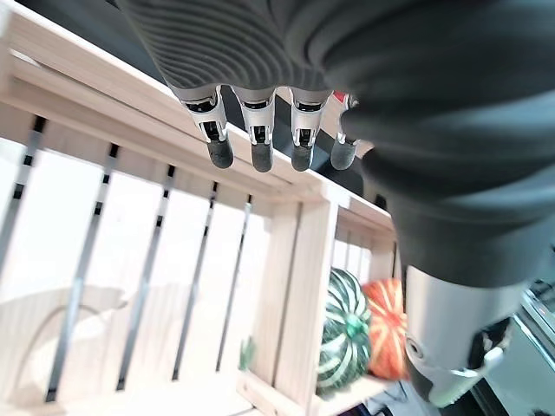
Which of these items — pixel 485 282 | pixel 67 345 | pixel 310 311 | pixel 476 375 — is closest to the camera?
pixel 485 282

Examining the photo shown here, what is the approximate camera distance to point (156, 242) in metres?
0.410

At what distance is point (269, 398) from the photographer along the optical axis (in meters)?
0.400

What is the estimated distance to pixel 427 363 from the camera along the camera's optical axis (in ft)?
0.337

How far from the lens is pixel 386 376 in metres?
0.606

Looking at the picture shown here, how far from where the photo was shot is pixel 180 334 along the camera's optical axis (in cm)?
43.9

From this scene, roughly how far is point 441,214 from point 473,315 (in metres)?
0.039

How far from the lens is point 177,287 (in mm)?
436

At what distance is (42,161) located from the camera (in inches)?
12.44

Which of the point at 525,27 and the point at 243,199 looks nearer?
the point at 525,27

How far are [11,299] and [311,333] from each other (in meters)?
0.392

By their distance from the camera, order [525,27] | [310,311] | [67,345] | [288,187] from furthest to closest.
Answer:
[288,187], [310,311], [67,345], [525,27]

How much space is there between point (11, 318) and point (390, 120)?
1.420 ft

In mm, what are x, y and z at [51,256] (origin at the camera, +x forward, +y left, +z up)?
(326, 280, -40)

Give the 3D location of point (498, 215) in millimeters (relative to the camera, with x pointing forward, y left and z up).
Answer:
(61, -49, 2)

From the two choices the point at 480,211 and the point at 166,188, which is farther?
the point at 166,188

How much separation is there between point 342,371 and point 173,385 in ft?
0.960

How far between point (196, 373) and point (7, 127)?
413mm

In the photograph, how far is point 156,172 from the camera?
0.405m

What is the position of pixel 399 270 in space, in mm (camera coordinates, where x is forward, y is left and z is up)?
(796, -340, -138)

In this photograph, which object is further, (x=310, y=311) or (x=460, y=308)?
(x=310, y=311)

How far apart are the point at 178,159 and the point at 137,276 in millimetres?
186

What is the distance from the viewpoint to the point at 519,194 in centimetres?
5.9
